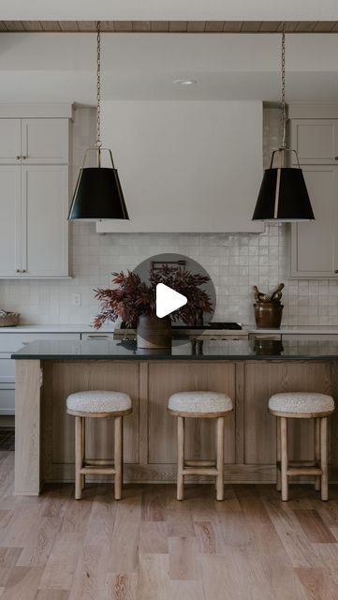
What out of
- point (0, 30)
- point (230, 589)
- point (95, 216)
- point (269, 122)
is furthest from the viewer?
point (269, 122)

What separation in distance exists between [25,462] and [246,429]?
132 centimetres

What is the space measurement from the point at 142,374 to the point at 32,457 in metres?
0.80

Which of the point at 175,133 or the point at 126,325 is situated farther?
the point at 175,133

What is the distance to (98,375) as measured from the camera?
4234 millimetres

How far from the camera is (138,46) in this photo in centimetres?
511

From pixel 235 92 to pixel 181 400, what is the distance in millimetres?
2844

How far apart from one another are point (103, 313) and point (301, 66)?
242 cm

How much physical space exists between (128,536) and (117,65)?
3.35 meters

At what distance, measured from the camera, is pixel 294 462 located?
4082 millimetres

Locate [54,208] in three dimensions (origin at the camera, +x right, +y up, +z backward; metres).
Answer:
(-0.97, 0.78, -5.94)

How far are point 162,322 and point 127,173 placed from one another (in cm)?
212

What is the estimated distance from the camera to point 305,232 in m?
5.96

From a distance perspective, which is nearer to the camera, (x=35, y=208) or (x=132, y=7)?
(x=132, y=7)

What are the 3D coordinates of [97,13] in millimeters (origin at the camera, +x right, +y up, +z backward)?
(-407, 1637, -3998)

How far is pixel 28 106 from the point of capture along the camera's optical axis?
5891mm

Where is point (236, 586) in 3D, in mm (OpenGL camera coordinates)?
(272, -1153, -2816)

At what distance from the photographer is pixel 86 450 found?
4.21 metres

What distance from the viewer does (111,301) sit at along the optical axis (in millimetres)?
4027

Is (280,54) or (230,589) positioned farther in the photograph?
(280,54)

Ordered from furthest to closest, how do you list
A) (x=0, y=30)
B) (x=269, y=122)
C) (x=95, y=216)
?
(x=269, y=122)
(x=0, y=30)
(x=95, y=216)

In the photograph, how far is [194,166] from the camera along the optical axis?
19.2ft

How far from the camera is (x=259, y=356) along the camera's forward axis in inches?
152
